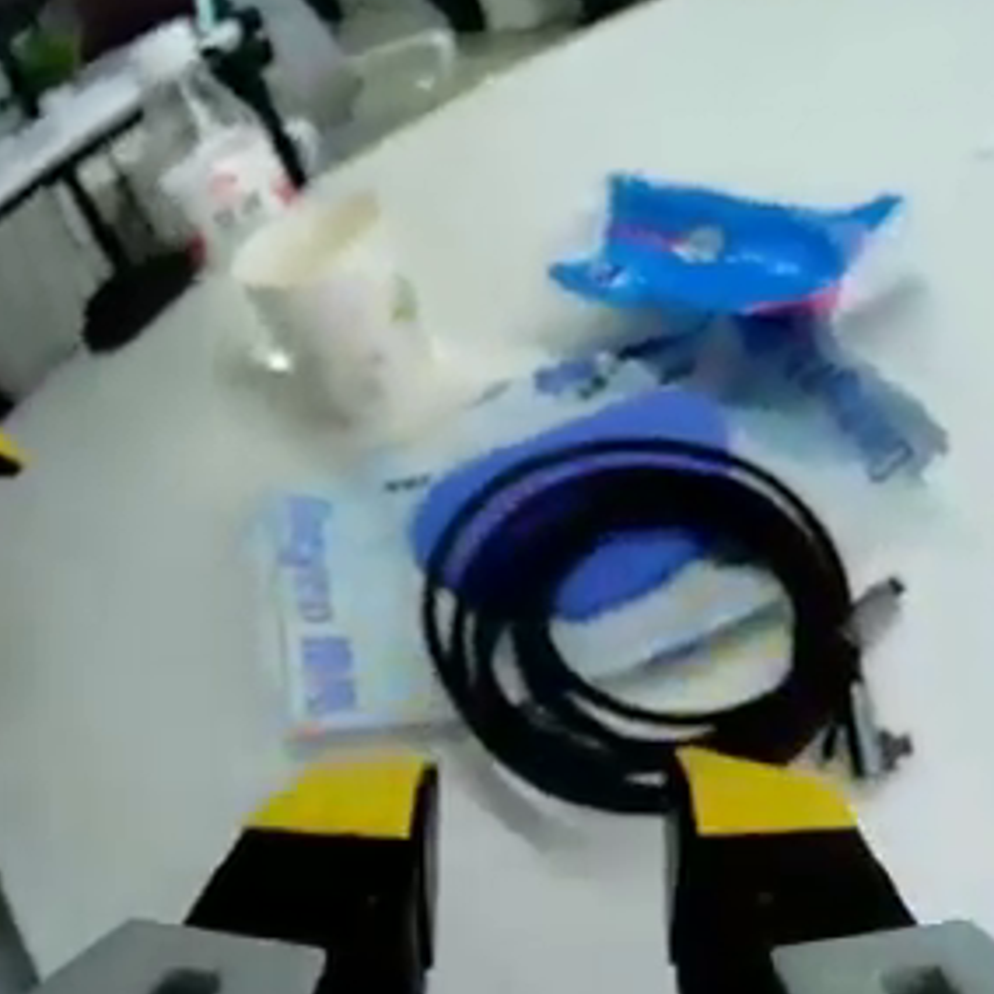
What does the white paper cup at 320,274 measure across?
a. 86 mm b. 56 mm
b.

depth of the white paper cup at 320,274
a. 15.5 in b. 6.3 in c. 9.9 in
c.

